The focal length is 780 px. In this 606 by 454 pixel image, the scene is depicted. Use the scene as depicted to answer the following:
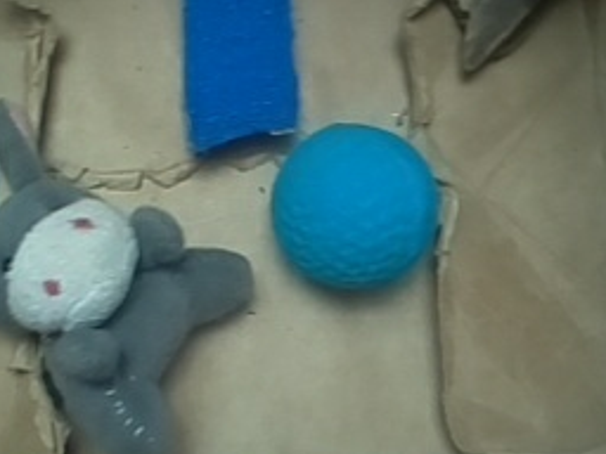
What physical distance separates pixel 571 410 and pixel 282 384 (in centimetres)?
7.8

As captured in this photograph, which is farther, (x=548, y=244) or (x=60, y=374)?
(x=548, y=244)

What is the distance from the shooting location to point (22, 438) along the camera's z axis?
176 millimetres

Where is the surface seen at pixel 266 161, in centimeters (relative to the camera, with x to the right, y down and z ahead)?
(-1.0, -1.8, 21.3)

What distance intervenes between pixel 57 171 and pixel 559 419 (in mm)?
149

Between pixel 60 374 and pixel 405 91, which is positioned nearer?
pixel 60 374

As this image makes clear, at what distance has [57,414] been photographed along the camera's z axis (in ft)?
0.568

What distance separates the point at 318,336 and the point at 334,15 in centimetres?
8.8

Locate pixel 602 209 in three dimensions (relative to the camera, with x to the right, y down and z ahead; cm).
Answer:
(8.2, -0.5, 22.5)

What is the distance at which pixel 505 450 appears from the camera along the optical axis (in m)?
0.209

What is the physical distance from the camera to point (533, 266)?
22.0 cm

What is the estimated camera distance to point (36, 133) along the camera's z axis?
20.1cm

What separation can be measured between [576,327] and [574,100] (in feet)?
0.205

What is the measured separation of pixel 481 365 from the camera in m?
0.209

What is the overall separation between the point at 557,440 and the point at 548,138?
8.2 cm

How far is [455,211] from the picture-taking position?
21.1 centimetres

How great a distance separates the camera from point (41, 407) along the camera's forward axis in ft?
0.566

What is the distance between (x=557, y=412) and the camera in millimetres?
212

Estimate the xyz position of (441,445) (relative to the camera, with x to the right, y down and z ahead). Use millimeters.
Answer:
(37, 58, 209)

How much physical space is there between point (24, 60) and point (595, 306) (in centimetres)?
16.6
